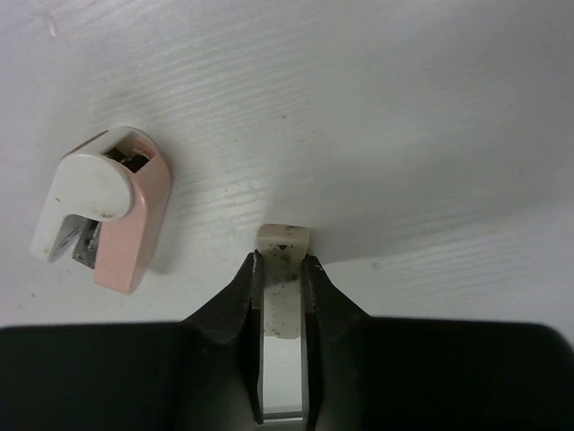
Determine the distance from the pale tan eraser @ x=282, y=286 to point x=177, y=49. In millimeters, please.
96 millimetres
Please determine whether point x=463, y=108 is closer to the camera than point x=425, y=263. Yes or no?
yes
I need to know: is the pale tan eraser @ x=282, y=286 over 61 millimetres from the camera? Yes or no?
yes
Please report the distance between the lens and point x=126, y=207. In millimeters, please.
119 millimetres
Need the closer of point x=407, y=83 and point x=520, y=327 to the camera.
point x=520, y=327
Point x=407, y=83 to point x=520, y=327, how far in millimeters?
96 millimetres
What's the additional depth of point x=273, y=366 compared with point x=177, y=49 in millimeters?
77 millimetres
